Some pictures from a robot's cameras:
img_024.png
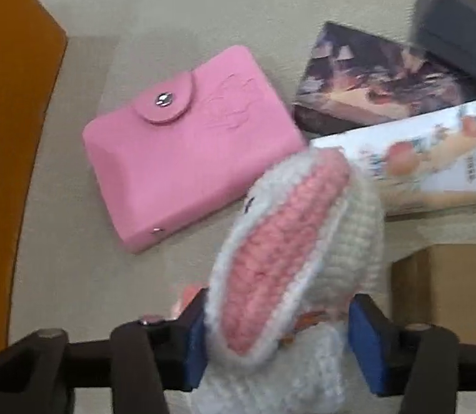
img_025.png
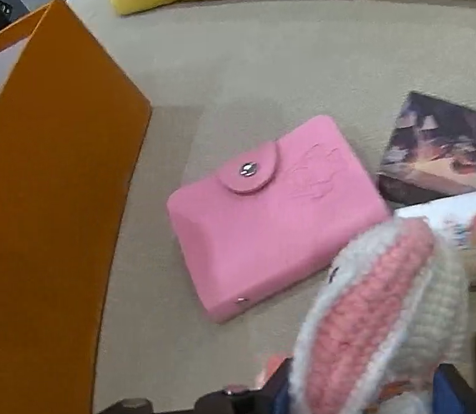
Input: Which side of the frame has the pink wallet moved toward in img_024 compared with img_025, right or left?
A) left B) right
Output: A
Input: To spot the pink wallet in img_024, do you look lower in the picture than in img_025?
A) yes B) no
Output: B
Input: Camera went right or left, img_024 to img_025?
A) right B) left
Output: B
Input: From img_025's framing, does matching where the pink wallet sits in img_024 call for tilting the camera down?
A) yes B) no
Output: A
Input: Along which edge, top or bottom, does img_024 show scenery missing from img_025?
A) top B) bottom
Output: B
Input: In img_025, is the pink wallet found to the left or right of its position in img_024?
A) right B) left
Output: A
